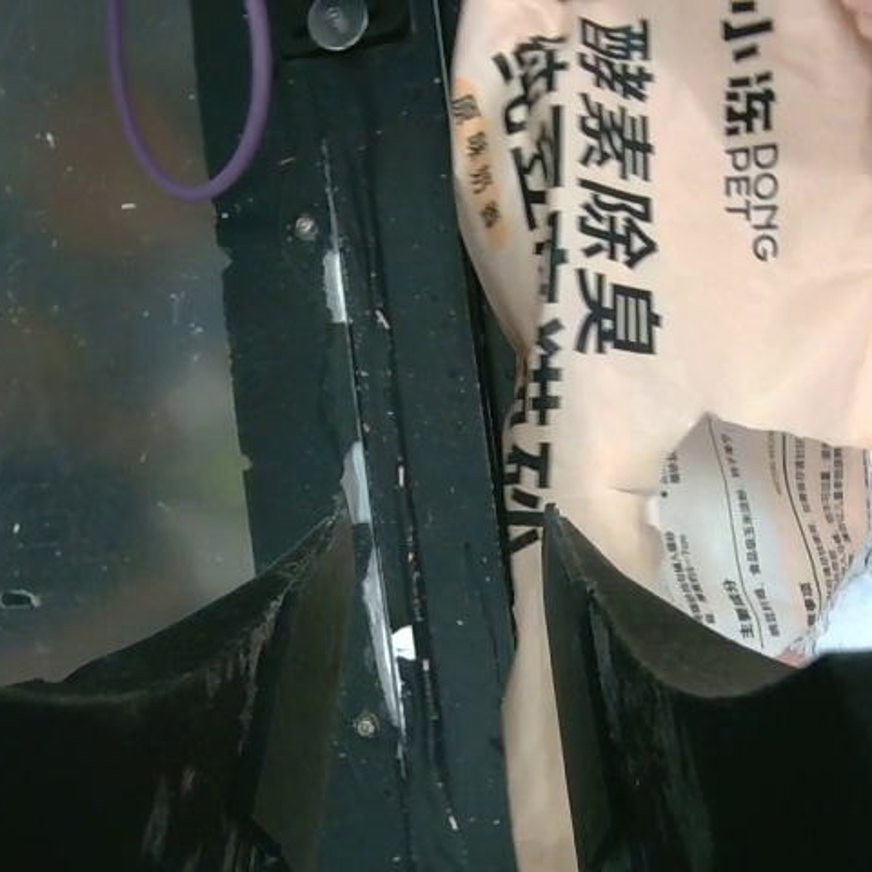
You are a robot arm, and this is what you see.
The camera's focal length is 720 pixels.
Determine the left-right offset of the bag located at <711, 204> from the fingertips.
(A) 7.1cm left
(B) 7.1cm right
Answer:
(B) 7.1cm right
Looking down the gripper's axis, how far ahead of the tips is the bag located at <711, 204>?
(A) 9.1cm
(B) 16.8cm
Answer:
(A) 9.1cm
